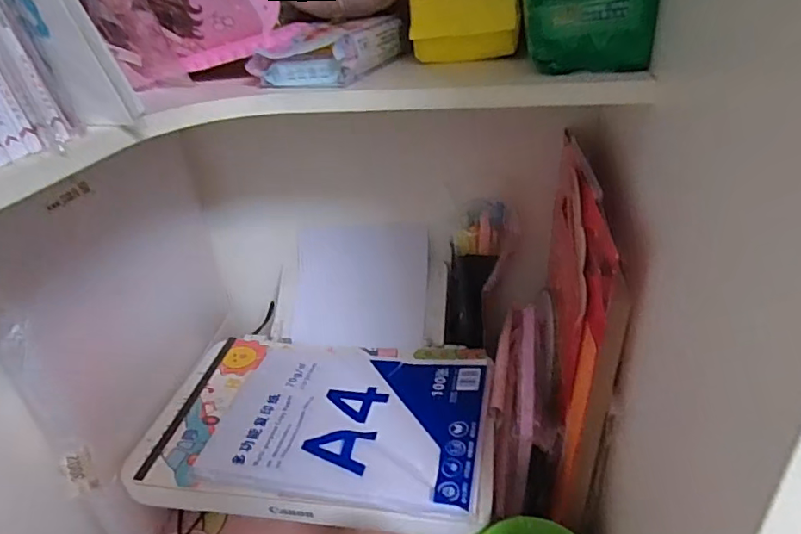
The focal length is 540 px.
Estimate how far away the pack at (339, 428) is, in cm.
64.8
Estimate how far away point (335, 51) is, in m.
0.508
